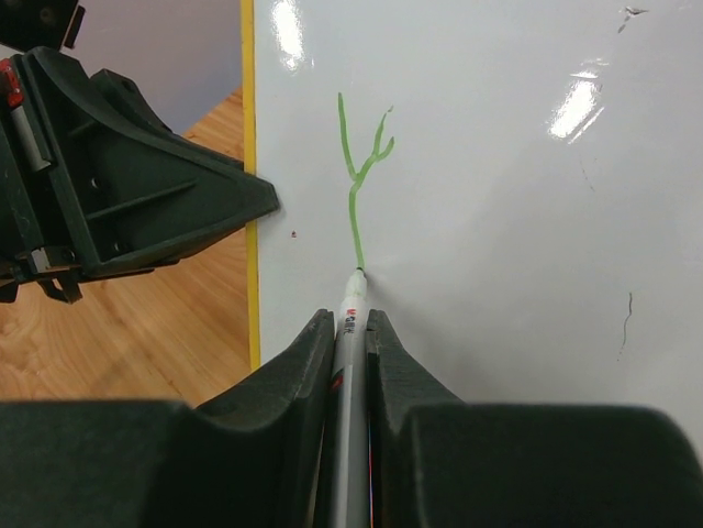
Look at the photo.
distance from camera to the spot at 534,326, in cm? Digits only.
16.9
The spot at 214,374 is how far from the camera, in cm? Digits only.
35.9
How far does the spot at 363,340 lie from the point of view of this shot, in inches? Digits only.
5.0
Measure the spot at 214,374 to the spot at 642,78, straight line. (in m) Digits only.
0.324
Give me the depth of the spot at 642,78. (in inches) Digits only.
5.2
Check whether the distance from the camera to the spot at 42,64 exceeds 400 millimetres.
no
